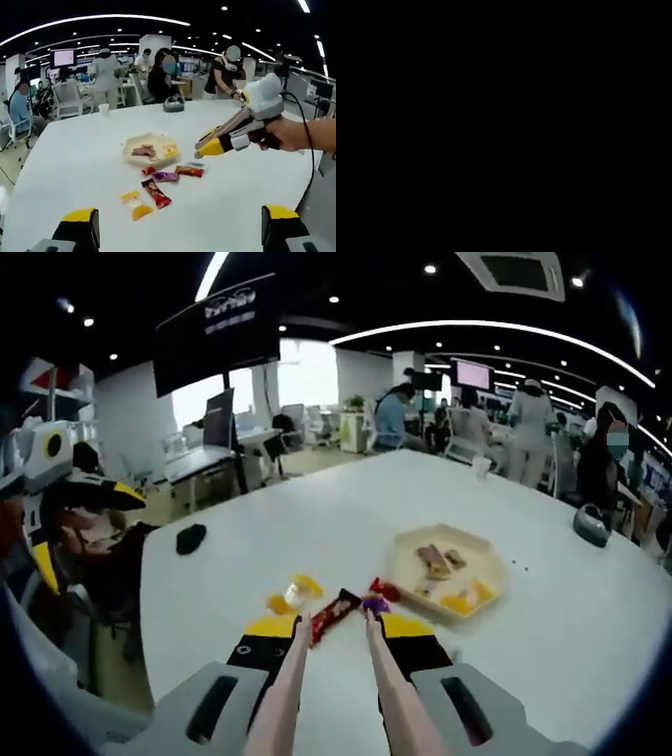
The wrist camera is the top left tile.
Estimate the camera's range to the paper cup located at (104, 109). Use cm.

93.8 cm

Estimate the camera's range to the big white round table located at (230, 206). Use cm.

31.4 cm

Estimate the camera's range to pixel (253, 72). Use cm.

522.0 cm

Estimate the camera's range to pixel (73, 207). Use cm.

29.1 cm

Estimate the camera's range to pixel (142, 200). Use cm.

33.1 cm

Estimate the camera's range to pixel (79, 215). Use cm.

7.7 cm

